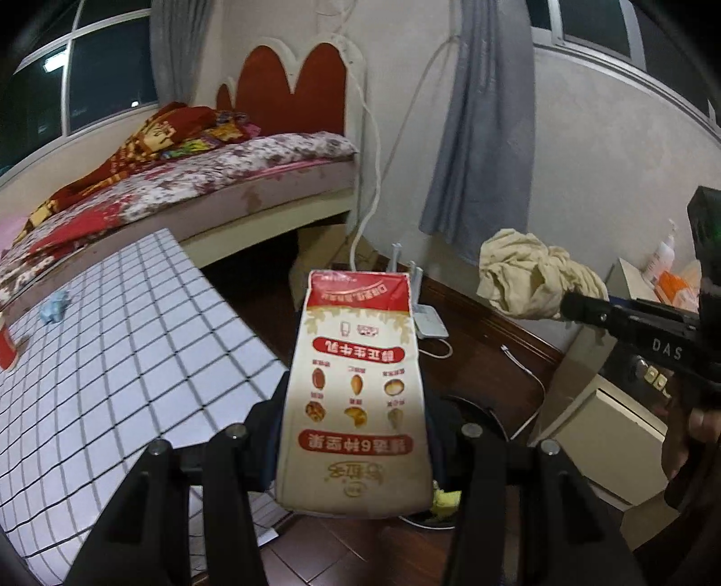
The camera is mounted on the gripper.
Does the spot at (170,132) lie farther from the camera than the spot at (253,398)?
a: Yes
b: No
a
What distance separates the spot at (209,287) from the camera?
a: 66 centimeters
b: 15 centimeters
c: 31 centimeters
c
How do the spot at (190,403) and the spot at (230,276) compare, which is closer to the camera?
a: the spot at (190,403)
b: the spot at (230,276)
a
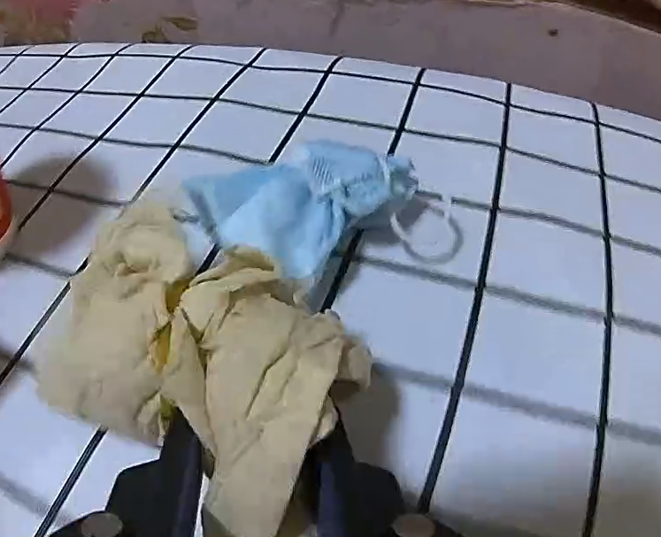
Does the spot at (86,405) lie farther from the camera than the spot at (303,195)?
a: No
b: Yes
a
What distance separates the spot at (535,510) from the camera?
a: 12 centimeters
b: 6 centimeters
a
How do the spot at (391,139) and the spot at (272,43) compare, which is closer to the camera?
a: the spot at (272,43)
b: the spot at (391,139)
b
